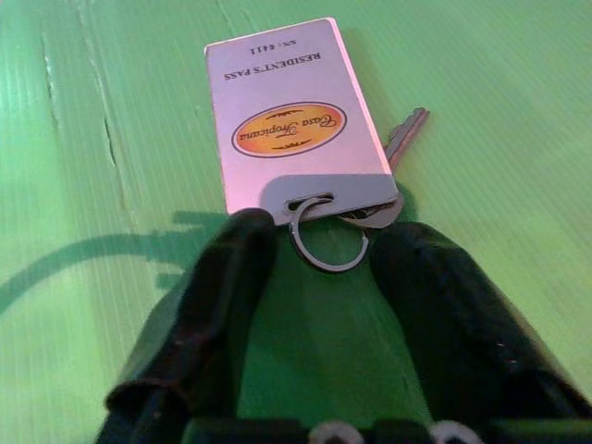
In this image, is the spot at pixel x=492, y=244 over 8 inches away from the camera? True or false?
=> False.
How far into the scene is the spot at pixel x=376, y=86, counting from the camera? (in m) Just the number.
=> 0.137
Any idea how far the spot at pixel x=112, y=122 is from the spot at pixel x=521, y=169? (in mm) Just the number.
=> 144
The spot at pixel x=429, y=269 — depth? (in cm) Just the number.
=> 7.4
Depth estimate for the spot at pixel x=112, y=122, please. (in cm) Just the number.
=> 14.0
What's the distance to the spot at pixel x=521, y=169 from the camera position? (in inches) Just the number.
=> 4.7
